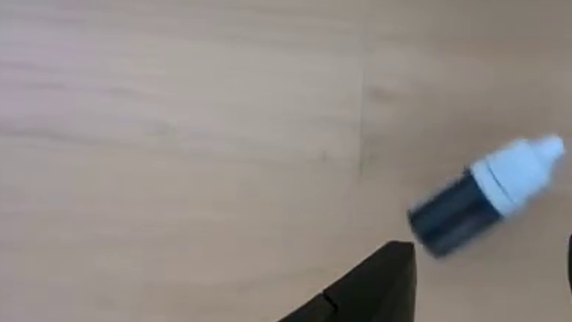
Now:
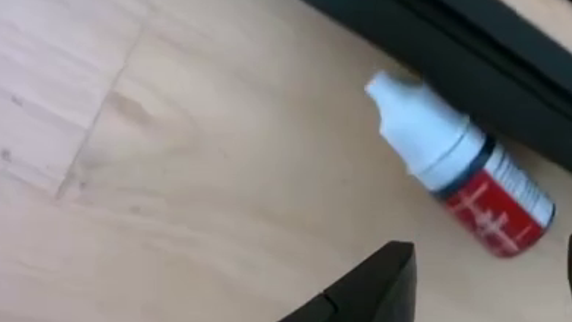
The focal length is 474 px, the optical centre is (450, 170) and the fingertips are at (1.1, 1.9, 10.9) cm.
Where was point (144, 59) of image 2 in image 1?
[376, 57]
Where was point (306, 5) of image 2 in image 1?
out of view
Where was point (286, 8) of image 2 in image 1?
out of view
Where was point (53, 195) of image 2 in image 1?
[357, 172]
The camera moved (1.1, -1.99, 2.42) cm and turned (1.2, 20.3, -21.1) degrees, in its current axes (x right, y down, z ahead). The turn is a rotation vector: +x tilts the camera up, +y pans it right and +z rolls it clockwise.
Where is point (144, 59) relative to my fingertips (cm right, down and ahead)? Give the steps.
Match in image 1: (376, 57)
Lens distortion: small
Corrected for the turn = (376, 57) rotated by (-1.2, -20.3, 21.1) degrees = (243, 2)
Parallax in x = 243 - 144 = 99 px
Pixels from centre = 243 - 450 = -207 px
Depth = (focal length * move right - pixels from centre * move ahead) / parallax = (474 * 1.1 - (-207) * 2.42) / 99 = (521.4 - (-500.94)) / 99 = 1022.34 / 99 = 10.3 cm
Right of the camera = (x - centre x) * depth / focal length = (144 - 450) * 10.3 / 474 = -6.6 cm
Down from the camera = (y - centre y) * depth / focal length = (59 - 170) * 10.3 / 474 = -2.4 cm
From the fingertips = (right, down, depth) - fingertips = (-6.6, -2.4, 10.3) - (1.1, 1.9, 10.9) = (-7.7, -4.3, -0.6) cm
Between the fingers? no
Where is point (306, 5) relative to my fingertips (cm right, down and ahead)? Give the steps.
Match in image 1: out of view, so can't triangulate
Depth ≈ 9.8 cm
Right of the camera = (x - centre x) * depth / focal length = (306 - 450) * 9.8 / 474 = -3.0 cm
Down from the camera = (y - centre y) * depth / focal length = (5 - 170) * 9.8 / 474 = -3.4 cm
From the fingertips = (right, down, depth) - fingertips = (-3.0, -3.4, 9.8) - (1.1, 1.9, 10.9) = (-4.1, -5.3, -1.1) cm
Between the fingers? no
